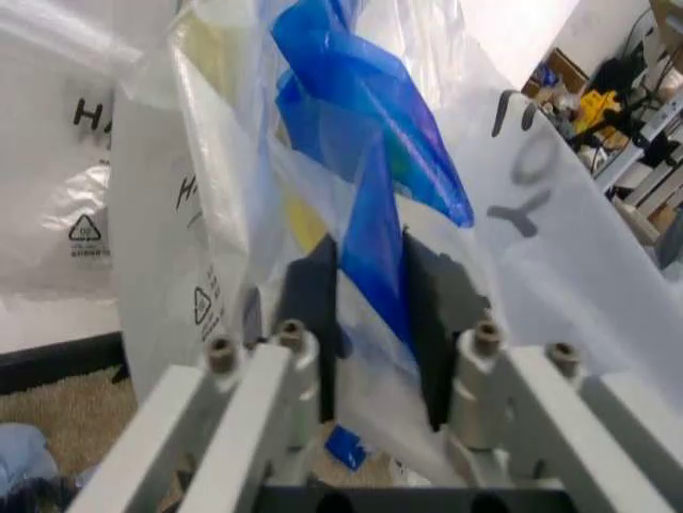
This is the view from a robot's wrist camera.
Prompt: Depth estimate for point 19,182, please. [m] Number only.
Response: 0.209

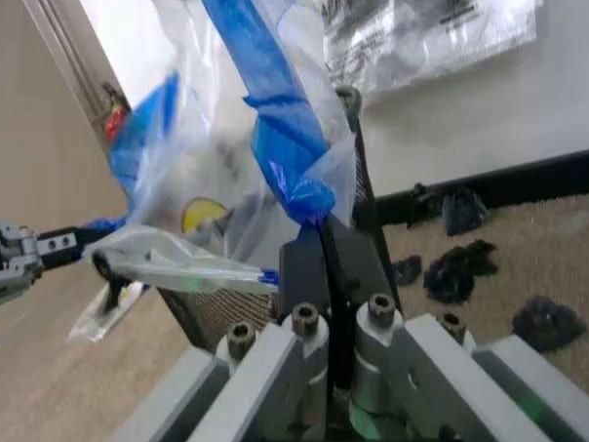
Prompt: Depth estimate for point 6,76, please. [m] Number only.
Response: 1.588

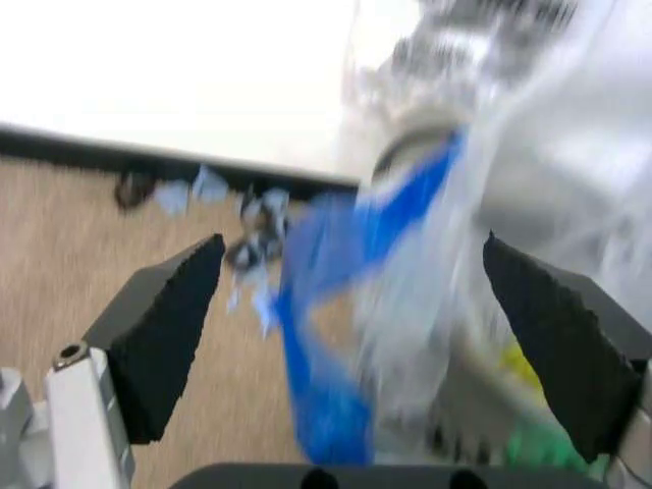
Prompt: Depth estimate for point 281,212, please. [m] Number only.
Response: 0.579

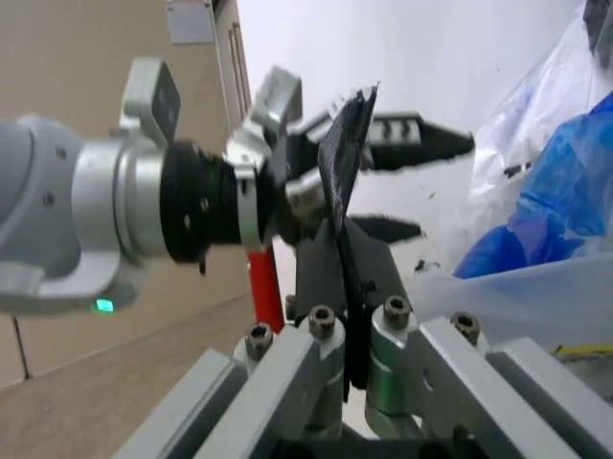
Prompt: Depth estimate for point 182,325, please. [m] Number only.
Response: 1.889

